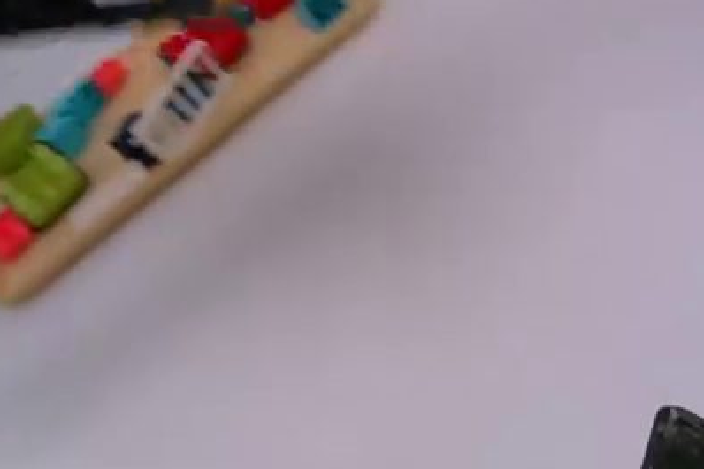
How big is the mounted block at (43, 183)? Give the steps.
Actual span ≈ 5.7 cm
Opposite edges: (17, 212), (67, 159)
Span in the image = sqrt((67 - 17)^2 + (212 - 159)^2) = 73 px
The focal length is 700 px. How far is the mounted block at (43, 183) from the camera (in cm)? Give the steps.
Distance = focal length * actual span / span in the image = 700 * 5.7 / 73 = 54.7 cm
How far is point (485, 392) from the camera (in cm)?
27.7
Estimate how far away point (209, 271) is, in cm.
42.0
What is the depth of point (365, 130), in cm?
43.5
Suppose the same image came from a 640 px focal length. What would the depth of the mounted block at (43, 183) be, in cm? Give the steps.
Distance = focal length * actual span / span in the image = 640 * 5.7 / 73 = 50.0 cm
